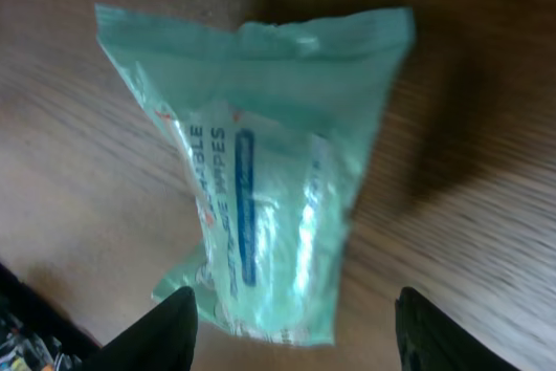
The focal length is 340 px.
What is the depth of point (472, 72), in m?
0.082
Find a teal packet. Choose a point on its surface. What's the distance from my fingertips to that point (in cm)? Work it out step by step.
Where the fingertips would meet: pixel (291, 306), depth ~ 9.5 cm
Teal packet: pixel (261, 94), depth ~ 8.4 cm
Ahead = object depth - fingertip depth = 8.4 - 9.5 = -1.1 cm
Right of the fingertips ~ -0.8 cm
Down from the fingertips ~ -5.6 cm
Total distance = sqrt(ahead**2 + right**2 + down**2) = sqrt((-1.1)**2 + (-0.8)**2 + (-5.6)**2) = 5.8 cm
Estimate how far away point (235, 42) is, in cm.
9.4
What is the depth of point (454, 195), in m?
0.098
